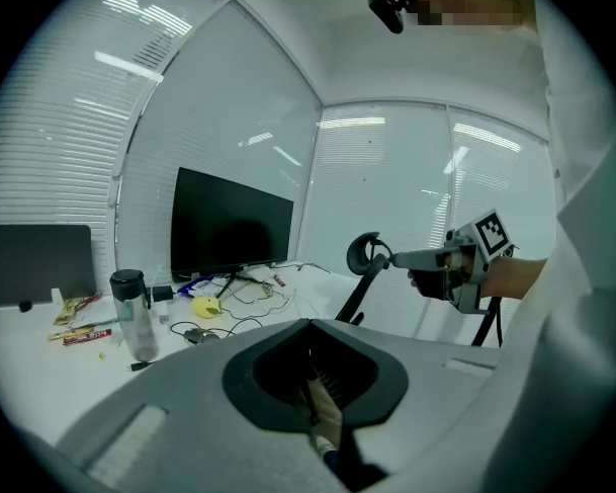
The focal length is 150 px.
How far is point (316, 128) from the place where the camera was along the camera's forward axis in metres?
1.28

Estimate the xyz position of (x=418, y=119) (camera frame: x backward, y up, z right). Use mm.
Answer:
(-895, 1076, 932)

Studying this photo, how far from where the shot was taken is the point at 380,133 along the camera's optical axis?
1.05m

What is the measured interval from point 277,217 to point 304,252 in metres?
0.65

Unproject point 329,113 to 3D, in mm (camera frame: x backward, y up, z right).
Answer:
(-1260, 1356, 214)

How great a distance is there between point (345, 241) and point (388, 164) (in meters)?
0.72

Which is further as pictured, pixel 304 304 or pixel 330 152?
pixel 330 152

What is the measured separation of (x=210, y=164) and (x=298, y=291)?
2.513 ft

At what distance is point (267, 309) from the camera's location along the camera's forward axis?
1.826ft

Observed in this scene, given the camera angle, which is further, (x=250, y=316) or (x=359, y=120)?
(x=359, y=120)

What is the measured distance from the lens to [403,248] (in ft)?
3.35

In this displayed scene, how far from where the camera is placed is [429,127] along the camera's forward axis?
86.0 cm

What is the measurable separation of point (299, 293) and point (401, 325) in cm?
89.3

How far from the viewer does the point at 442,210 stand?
0.88m

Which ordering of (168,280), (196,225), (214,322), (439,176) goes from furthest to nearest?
(439,176)
(168,280)
(196,225)
(214,322)

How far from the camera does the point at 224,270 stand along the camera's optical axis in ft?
2.34

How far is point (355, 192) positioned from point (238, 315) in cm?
116.4

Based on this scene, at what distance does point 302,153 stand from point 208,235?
1079 mm

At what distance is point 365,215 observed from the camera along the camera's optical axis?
3.768 feet

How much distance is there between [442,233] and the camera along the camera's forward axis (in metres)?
0.89

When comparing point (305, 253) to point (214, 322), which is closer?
point (214, 322)

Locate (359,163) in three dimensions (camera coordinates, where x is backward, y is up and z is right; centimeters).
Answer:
(-115.6, 70.1, 43.3)

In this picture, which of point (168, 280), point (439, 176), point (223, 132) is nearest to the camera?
point (168, 280)
